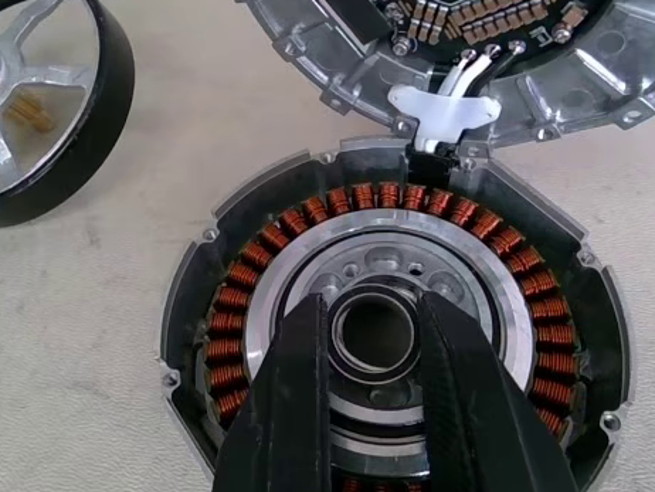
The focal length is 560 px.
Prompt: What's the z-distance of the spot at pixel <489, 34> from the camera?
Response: 0.108 meters

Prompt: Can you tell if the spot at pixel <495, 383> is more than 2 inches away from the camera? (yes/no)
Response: yes

